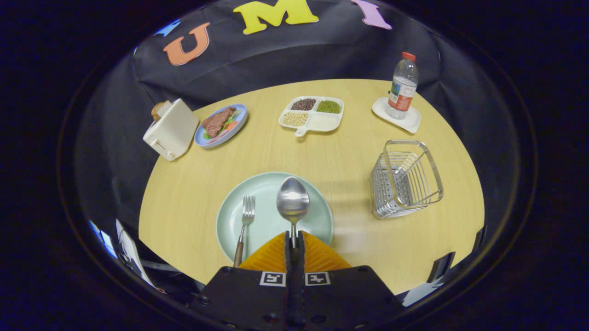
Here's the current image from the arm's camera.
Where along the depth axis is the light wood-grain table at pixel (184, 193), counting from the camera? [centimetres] Around 30.3 cm.
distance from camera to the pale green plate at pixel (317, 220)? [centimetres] About 21.6 cm.
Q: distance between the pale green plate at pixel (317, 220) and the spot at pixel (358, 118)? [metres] It comes to 0.306 m.
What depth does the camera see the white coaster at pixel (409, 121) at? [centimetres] Approximately 31.0 cm.
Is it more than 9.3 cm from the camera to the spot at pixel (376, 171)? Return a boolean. True
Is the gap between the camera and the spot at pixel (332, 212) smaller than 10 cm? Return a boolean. False
